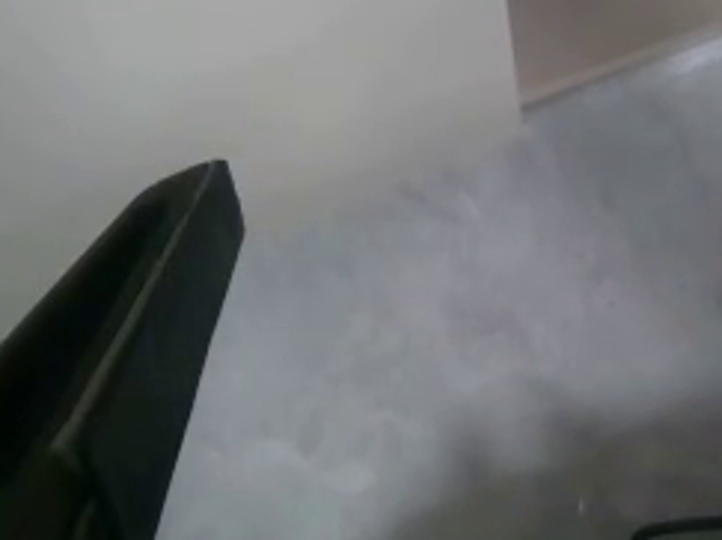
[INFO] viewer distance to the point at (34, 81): 32.8 centimeters.
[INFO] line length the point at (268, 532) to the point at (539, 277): 26.9 centimeters.
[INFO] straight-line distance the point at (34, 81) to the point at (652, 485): 51.3 centimeters.
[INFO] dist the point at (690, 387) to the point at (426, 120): 32.6 centimeters.
